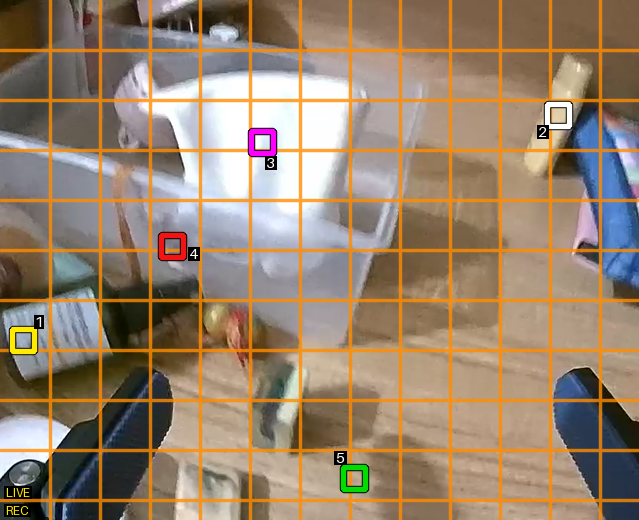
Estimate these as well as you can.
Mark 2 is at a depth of 310 mm.
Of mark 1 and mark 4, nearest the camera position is mark 1.
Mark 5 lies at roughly 174 mm from the camera.
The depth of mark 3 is 194 mm.
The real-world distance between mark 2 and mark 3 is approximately 242 mm.
